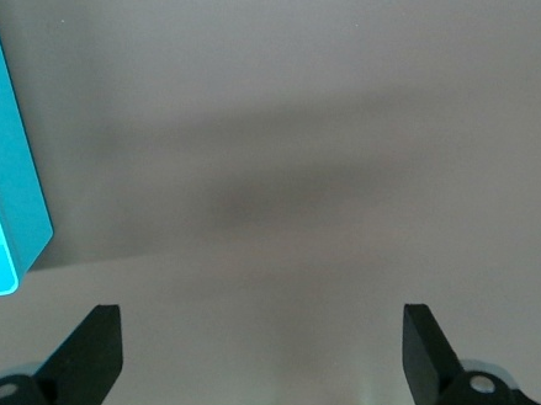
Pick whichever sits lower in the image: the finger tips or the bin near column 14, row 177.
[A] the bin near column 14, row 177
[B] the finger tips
[B]
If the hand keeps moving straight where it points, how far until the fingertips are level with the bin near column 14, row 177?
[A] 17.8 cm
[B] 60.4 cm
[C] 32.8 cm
[C]
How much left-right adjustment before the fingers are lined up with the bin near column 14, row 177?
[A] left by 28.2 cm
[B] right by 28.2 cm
[A]
